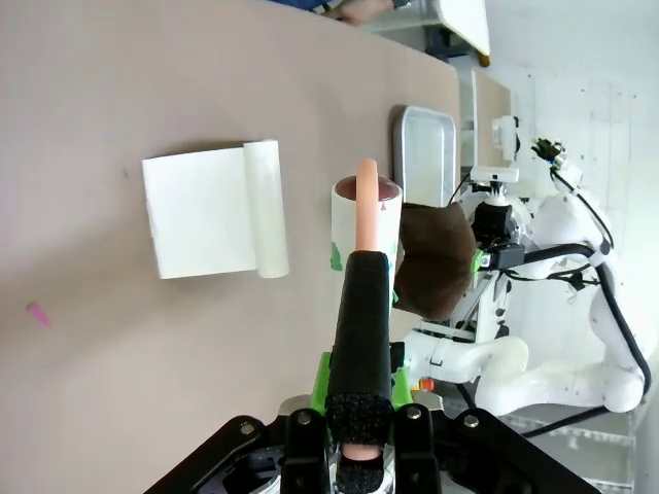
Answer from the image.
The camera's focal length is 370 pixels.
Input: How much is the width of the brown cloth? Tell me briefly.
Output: About 8.7 centimetres, judging by the image.
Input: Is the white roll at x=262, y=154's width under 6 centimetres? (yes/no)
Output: Yes.
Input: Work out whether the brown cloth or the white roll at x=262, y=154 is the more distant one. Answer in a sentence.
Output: It would be the brown cloth.
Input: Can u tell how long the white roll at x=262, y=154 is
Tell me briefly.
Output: About 10.5 centimetres, I think.
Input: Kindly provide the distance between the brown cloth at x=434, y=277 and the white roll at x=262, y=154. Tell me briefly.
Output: Close to 28.6 centimetres.
